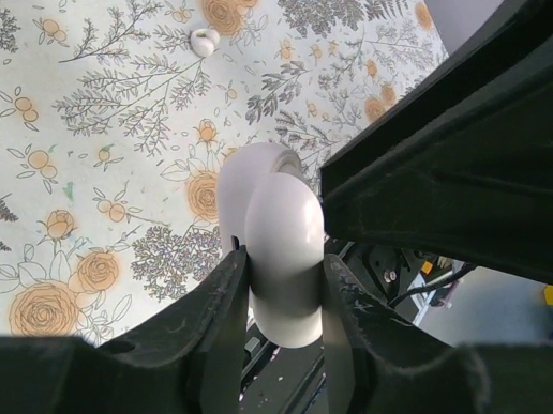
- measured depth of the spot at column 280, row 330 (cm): 14.0
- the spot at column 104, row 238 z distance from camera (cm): 31.9
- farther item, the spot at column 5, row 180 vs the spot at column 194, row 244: spot at column 194, row 244
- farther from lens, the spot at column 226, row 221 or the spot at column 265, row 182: spot at column 226, row 221
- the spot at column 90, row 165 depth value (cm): 32.1
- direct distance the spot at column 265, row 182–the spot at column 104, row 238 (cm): 22.2
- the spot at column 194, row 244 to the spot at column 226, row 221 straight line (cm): 21.8
